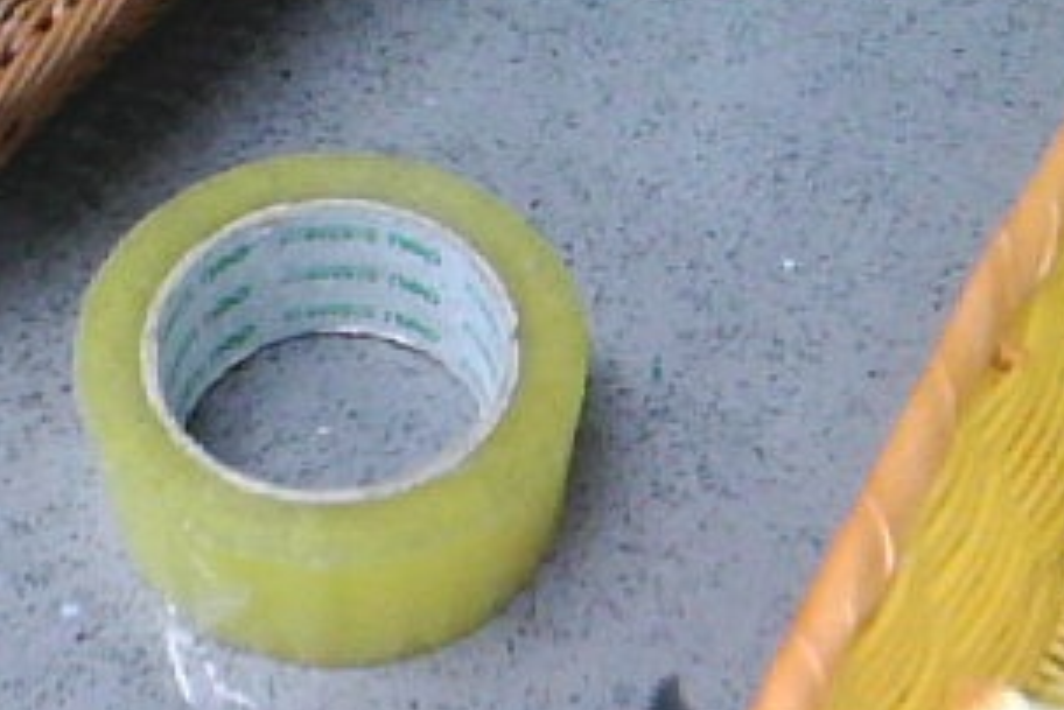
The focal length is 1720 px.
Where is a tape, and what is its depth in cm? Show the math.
Position in the image: (309, 243)
Edges: (330, 155), (330, 662)
Span in the image = 662 - 155 = 507 px
Actual span ~ 11.7 cm
Distance from the camera = focal length * actual span / span in the image = 1720 * 11.7 / 507 = 39.7 cm
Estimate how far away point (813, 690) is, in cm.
29.5
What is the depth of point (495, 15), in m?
0.49
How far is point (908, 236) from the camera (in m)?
0.45
